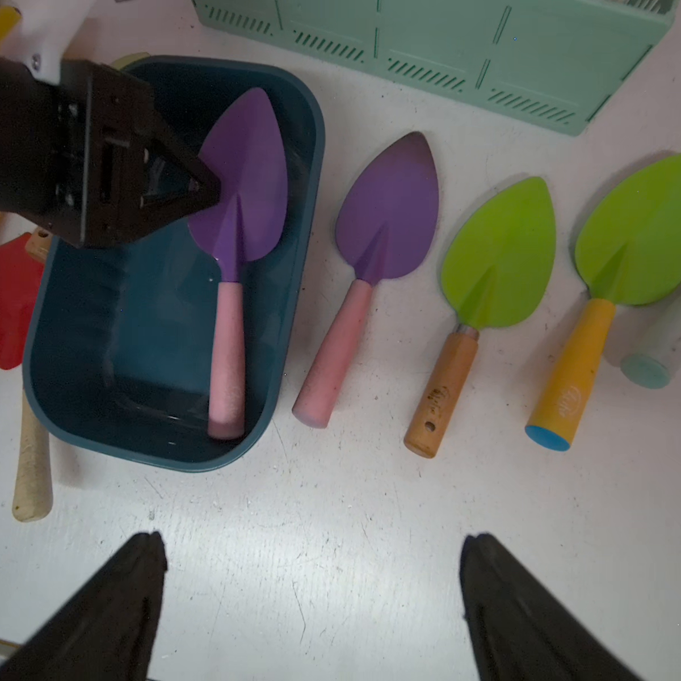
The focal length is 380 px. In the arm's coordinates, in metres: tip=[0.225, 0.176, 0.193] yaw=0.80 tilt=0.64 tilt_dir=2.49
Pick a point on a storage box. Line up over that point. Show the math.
Storage box: pixel (153, 336)
Where the gripper would land: (346, 460)
Gap right in the image: about -0.152 m
Gap up in the image: about 0.088 m
Image right, in the arm's axes = (cos(yaw), sin(yaw)) = (cos(0.80), sin(0.80)) = (0.697, 0.717)
Image up, in the arm's axes = (-sin(yaw), cos(yaw)) = (-0.717, 0.697)
Move = gap right * image right + gap up * image up = -0.152 * (0.697, 0.717) + 0.088 * (-0.717, 0.697) = (-0.169, -0.048) m
New position = tip + move = (0.225, 0.176) + (-0.169, -0.048) = (0.056, 0.128) m
Length of the move = sqrt((-0.169)^2 + (-0.048)^2) = 0.176 m
Lined up already (within 0.02 m)? 0.176 >= 0.02, so no
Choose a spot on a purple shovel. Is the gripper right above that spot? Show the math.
Purple shovel: pixel (247, 176)
Where the gripper would land: (346, 460)
Gap right in the image: about -0.065 m
Gap up in the image: about 0.181 m
Image right, in the arm's axes = (cos(yaw), sin(yaw)) = (cos(0.80), sin(0.80)) = (0.697, 0.717)
Image up, in the arm's axes = (-sin(yaw), cos(yaw)) = (-0.717, 0.697)
Move = gap right * image right + gap up * image up = -0.065 * (0.697, 0.717) + 0.181 * (-0.717, 0.697) = (-0.175, 0.080) m
New position = tip + move = (0.225, 0.176) + (-0.175, 0.080) = (0.050, 0.256) m
Length of the move = sqrt((-0.175)^2 + 0.080^2) = 0.192 m
Lined up (within 0.02 m)? 0.192 >= 0.02, so no
